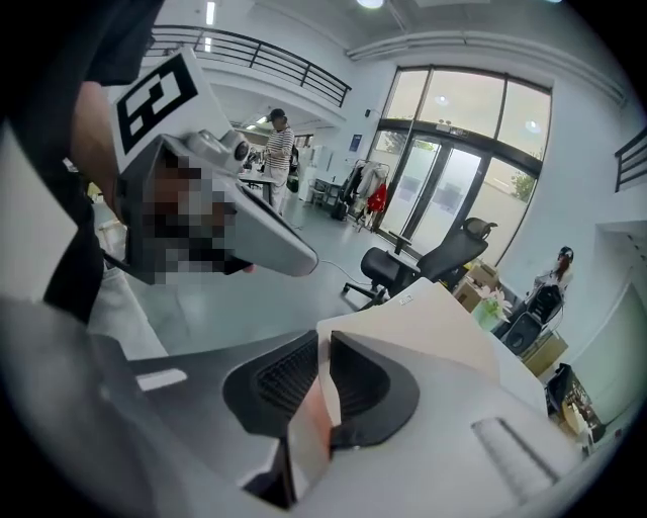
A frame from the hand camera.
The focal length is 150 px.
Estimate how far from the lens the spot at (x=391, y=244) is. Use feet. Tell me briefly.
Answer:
That's 10.4 feet.
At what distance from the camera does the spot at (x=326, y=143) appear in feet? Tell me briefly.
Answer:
12.9 feet, roughly.
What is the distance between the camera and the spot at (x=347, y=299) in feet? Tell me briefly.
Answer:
4.6 feet or so.
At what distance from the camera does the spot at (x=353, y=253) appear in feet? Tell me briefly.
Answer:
That's 7.3 feet.
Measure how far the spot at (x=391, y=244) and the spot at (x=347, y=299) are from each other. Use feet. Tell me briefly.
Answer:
I get 7.4 feet.
